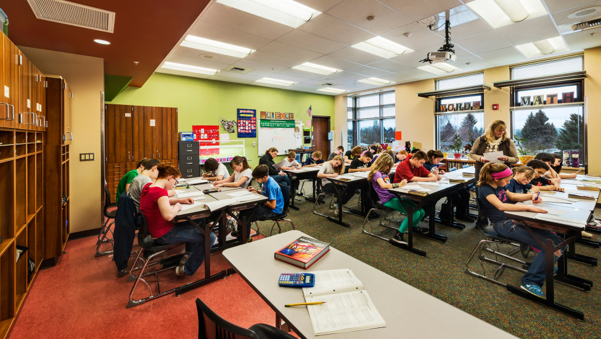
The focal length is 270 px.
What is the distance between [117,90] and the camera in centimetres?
599

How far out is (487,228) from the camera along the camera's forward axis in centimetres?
271

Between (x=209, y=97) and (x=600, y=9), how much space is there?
7.63 meters

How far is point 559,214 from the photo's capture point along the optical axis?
2256 mm

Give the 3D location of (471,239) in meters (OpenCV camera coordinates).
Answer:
(2.33, 0.96, 3.63)

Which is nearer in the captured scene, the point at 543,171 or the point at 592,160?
the point at 543,171

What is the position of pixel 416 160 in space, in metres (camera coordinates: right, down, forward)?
(1.72, -0.14, 3.96)

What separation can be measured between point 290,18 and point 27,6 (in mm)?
2789

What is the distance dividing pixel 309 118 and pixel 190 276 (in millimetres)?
7758

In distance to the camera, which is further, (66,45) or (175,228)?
(66,45)

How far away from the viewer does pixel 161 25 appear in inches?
112

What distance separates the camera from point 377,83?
8226 mm

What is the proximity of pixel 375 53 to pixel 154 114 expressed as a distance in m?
4.97

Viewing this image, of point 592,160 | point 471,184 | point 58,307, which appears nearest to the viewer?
point 58,307

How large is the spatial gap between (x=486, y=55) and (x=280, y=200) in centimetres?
543

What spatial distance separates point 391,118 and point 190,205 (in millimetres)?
8078

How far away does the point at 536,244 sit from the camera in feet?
7.67

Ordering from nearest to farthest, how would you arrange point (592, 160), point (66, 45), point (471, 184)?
1. point (66, 45)
2. point (471, 184)
3. point (592, 160)

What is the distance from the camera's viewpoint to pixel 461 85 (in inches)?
284

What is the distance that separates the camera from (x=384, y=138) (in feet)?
31.1

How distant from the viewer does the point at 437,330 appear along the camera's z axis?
35.8 inches

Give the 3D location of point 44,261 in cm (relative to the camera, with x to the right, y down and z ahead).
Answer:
(-280, 100, 297)

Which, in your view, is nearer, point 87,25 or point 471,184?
point 87,25
